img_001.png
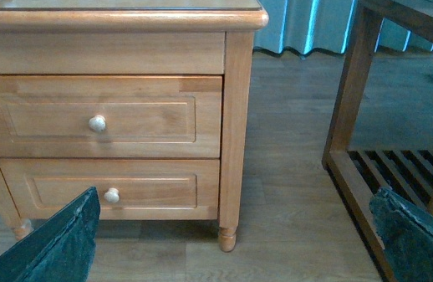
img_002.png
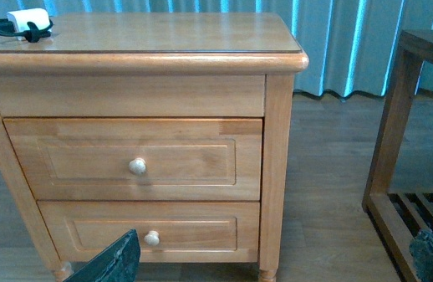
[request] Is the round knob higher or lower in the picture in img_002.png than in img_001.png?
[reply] Lower
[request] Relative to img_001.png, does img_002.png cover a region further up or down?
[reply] Up
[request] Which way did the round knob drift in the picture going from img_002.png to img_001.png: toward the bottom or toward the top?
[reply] Toward the top
